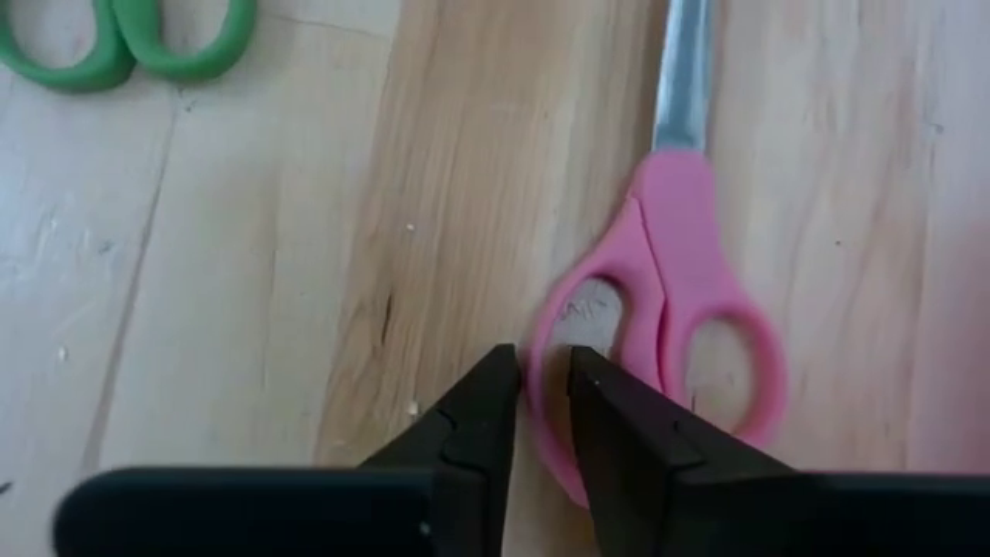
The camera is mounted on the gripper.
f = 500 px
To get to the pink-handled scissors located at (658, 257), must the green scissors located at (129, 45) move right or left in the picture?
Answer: right
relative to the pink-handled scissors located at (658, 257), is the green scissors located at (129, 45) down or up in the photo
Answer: up
